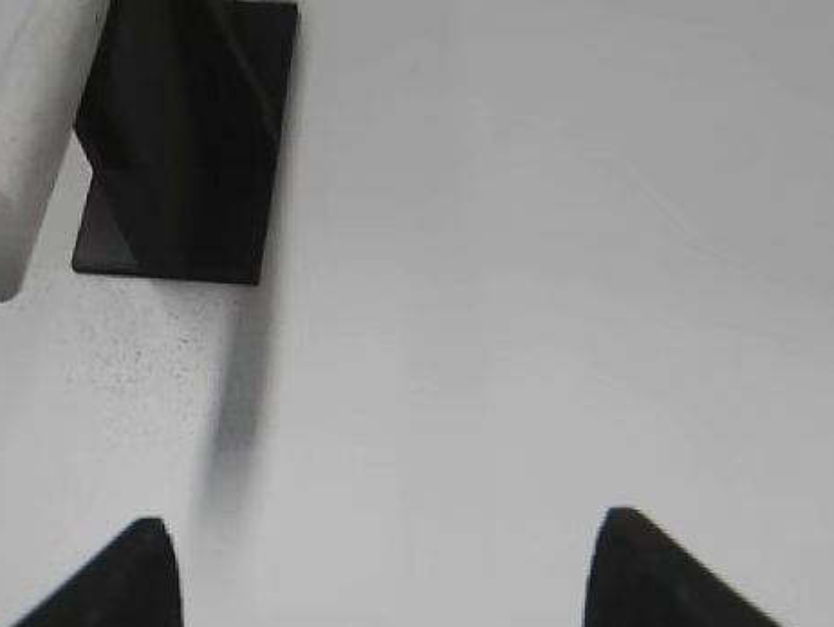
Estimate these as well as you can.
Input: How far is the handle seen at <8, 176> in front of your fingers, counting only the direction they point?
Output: approx. 121 millimeters
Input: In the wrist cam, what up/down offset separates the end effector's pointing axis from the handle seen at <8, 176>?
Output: up: 33 millimeters
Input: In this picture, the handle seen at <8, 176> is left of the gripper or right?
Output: left
